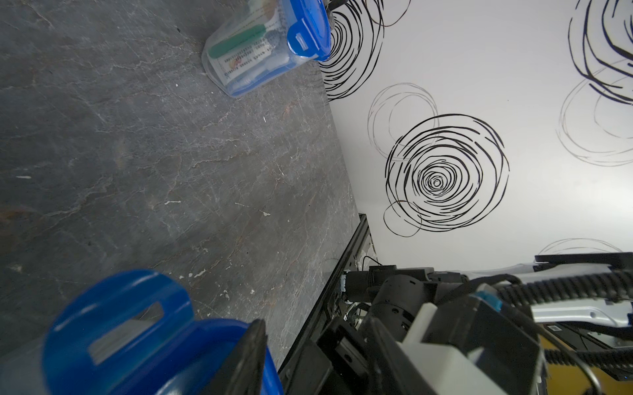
- How far left or right should I steer the arm to line up with the blue lid seen at <308, 33> in centimetres?
- Left 0.5 cm
- Left or right: where is the container seen at <275, 35> relative to the jaws?
Options: right | left
- left
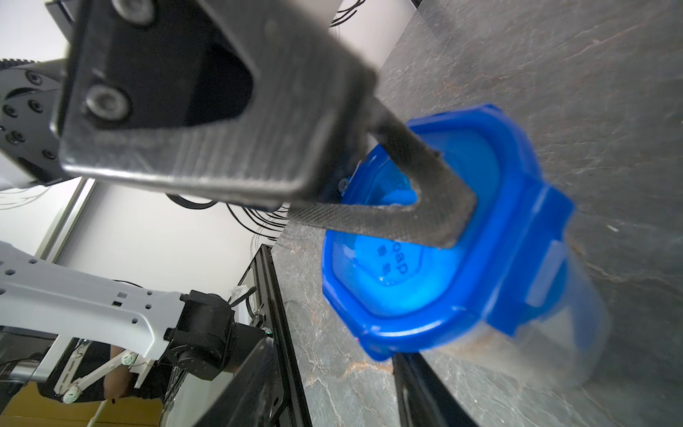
- How far left or right should I steer the arm to line up with the blue lid seen at <409, 295>?
Options: right 2.2 cm | left 2.2 cm
- right 2.2 cm
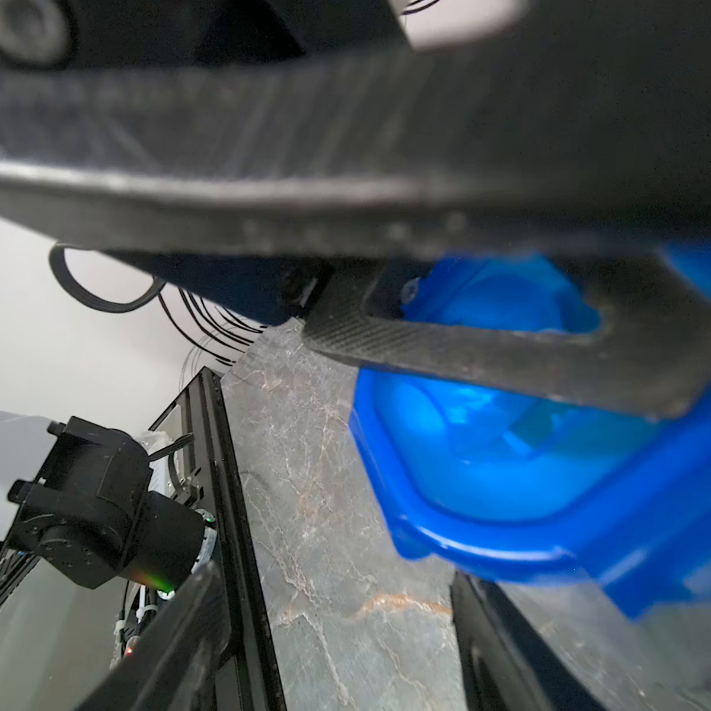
- How far left or right should I steer the arm to line up with the blue lid seen at <475, 455>?
Options: left 2.9 cm | right 2.9 cm
- right 2.9 cm
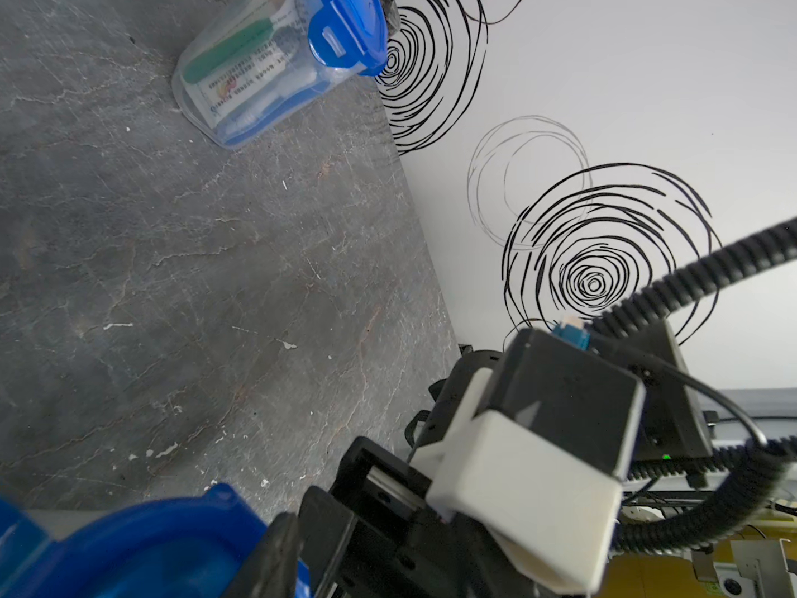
- How far left or right should I steer the arm to line up with the blue lid seen at <348, 28> in centimetres?
- Left 1.4 cm
